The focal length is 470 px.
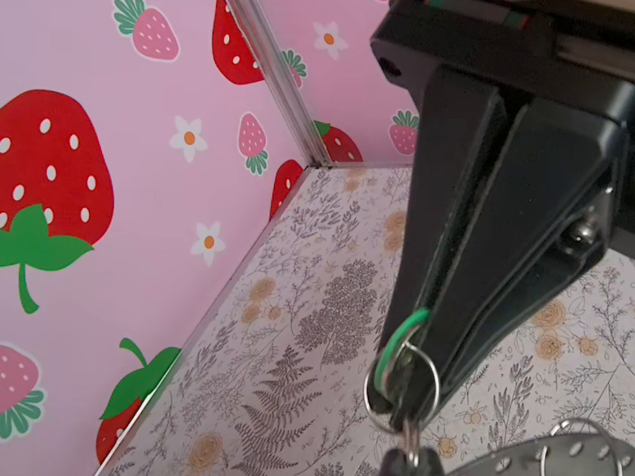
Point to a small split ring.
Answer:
(581,472)

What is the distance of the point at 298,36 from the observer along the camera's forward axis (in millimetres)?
787

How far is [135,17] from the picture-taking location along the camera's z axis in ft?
2.174

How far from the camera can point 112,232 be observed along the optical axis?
66.2 centimetres

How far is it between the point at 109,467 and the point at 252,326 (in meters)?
0.213

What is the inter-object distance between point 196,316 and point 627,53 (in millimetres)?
731

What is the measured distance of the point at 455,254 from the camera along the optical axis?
112 millimetres

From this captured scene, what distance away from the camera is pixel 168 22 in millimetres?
699

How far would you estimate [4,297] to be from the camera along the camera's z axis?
0.578 meters

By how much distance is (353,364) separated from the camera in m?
0.576

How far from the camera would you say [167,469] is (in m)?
0.597

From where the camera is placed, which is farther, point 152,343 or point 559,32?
point 152,343

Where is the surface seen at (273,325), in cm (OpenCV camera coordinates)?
(-5.2, 10.9, 67.7)

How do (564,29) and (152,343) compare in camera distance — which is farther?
(152,343)

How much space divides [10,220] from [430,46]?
1.888 ft

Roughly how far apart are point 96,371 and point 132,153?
0.839 feet

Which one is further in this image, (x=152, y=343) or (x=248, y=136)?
(x=248, y=136)

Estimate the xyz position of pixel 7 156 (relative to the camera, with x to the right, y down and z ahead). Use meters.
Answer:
(-0.314, -0.084, 0.568)
